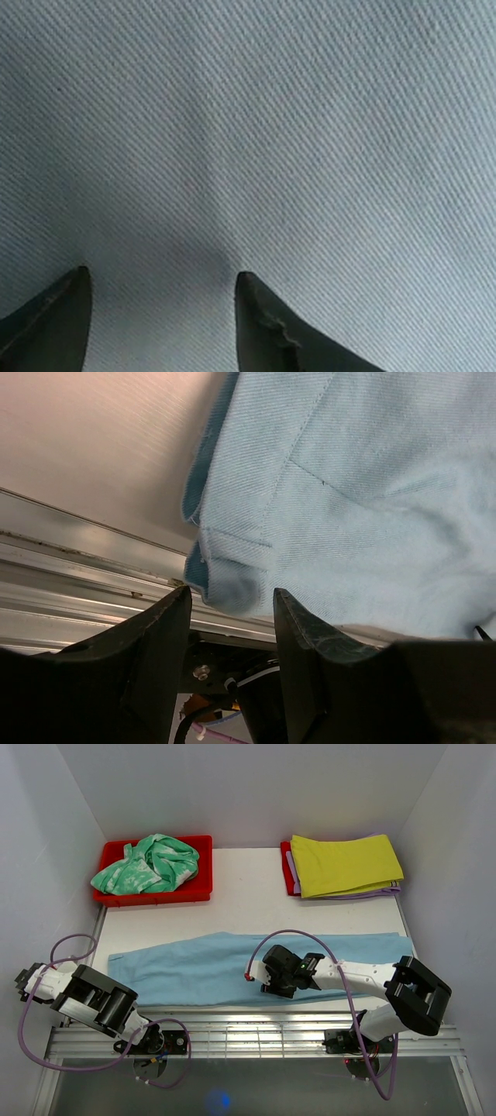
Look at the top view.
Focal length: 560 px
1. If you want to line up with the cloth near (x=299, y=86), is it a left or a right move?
right
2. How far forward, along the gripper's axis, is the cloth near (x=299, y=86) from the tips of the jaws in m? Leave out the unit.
0.024
